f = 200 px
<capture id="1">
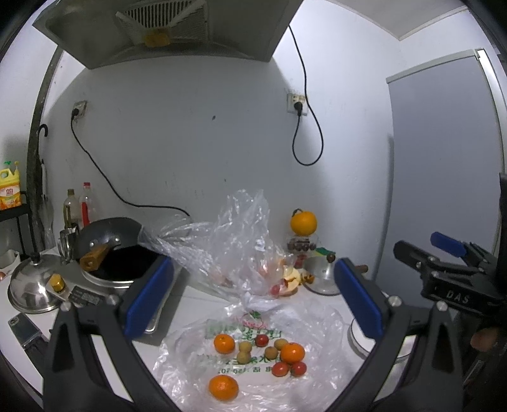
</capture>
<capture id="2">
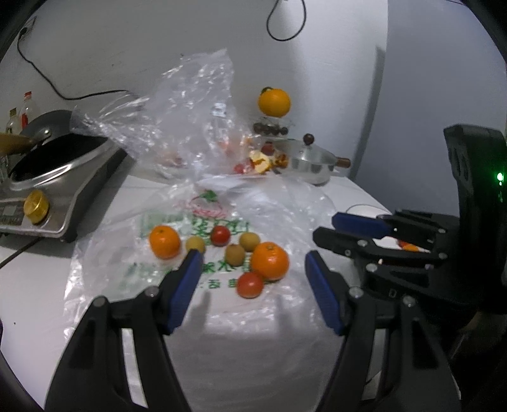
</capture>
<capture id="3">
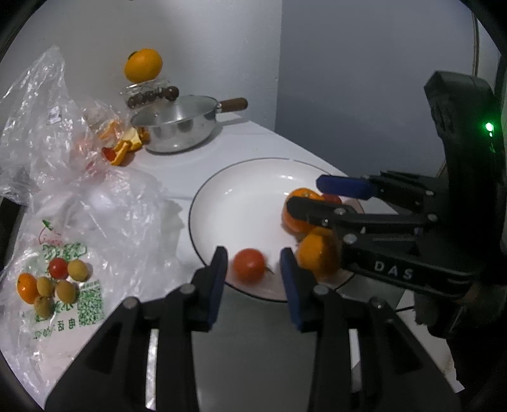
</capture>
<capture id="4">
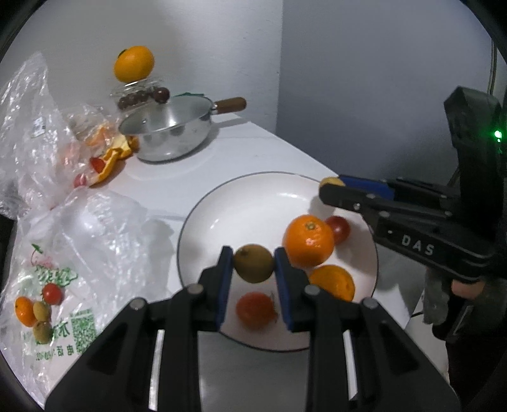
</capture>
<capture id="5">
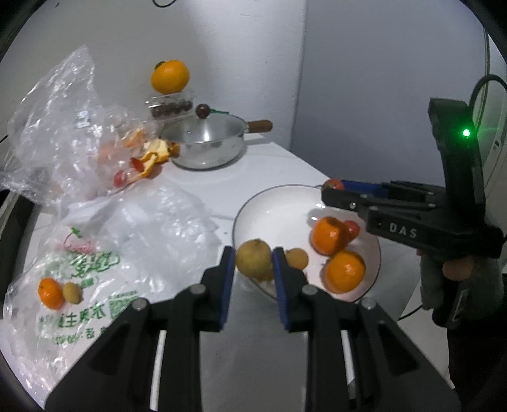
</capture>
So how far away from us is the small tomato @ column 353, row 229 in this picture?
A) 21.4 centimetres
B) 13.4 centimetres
A)
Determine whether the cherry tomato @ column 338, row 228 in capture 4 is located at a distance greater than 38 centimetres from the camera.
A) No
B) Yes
A)
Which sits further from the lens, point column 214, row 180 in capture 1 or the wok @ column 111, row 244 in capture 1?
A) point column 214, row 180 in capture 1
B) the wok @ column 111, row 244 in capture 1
A)
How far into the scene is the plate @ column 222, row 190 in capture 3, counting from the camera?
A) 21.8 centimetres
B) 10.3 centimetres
A)
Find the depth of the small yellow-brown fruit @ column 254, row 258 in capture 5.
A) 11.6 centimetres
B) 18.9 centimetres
A)
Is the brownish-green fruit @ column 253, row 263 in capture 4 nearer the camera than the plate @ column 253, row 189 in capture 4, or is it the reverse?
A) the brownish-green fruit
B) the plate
A)
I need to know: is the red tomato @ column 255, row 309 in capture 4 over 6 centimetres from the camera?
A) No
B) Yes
B)
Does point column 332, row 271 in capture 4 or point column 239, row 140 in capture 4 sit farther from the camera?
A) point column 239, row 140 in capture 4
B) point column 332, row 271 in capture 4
A)
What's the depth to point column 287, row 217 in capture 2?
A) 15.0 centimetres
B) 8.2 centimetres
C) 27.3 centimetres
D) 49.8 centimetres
C)
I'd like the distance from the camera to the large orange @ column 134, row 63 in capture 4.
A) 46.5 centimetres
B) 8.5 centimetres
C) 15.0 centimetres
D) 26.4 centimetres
D)
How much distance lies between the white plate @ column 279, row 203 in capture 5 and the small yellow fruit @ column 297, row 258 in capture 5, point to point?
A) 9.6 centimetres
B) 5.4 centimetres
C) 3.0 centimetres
A)
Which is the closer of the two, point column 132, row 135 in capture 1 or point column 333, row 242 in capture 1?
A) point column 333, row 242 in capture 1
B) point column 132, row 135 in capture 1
B)
